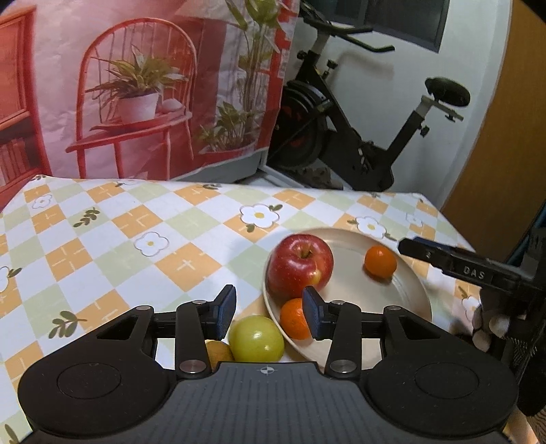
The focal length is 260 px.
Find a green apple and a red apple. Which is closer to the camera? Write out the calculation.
Green apple: pixel (256, 338), depth ≈ 17.9 cm
Red apple: pixel (299, 265), depth ≈ 22.1 cm
Comparison: 17.9 < 22.1
Closer: green apple
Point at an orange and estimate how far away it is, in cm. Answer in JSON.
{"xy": [381, 261], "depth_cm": 28.2}
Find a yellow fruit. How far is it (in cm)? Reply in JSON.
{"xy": [218, 354], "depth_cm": 17.9}
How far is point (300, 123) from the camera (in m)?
1.19
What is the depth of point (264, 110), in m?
1.09
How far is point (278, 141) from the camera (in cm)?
132.6
